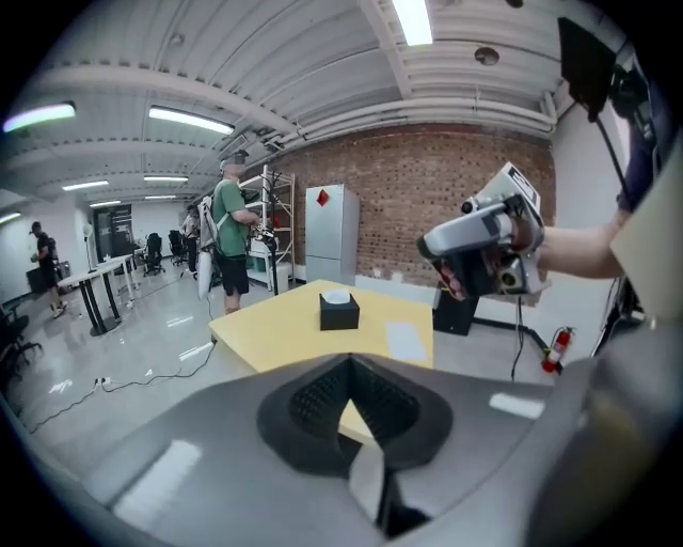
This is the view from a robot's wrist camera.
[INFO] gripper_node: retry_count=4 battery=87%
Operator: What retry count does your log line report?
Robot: The log line reports a retry count of 4.
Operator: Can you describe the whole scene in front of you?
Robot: Your dark gripper is in the foreground, facing a yellow tabletop that holds a black box with something white on top and a white sheet lying nearby. On the right, a person's arm holds a grey and black handheld device, and a red fire extinguisher stands near the wall. Behind the table are a person in a green shirt, a tall grey cabinet with a red diamond decoration, a brick wall, and an open room with desks and chairs.
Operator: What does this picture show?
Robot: It shows a fisheye view over your gripper of a yellow table with a black box on it, in a large workspace with people and a brick wall.
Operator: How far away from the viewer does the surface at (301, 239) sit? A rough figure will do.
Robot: roughly 2.8 m
